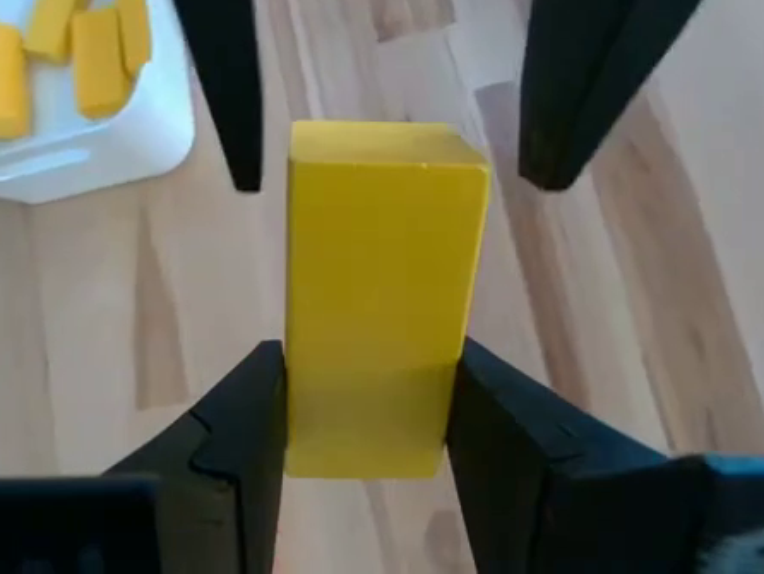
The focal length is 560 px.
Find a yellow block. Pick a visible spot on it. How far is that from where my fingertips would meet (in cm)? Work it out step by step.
Where the fingertips would meet: pixel (360, 363), depth: about 10.9 cm
Yellow block: pixel (389, 179), depth: about 7.8 cm
Ahead = object depth - fingertip depth = 7.8 - 10.9 = -3.1 cm
Right of the fingertips: about 0.1 cm
Down from the fingertips: about -3.1 cm
Total distance = sqrt(ahead^2 + right^2 + down^2) = sqrt((-3.1)^2 + 0.1^2 + (-3.1)^2) = 4.4 cm
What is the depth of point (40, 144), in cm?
24.3
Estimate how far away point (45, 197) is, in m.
0.316
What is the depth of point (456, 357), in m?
0.091
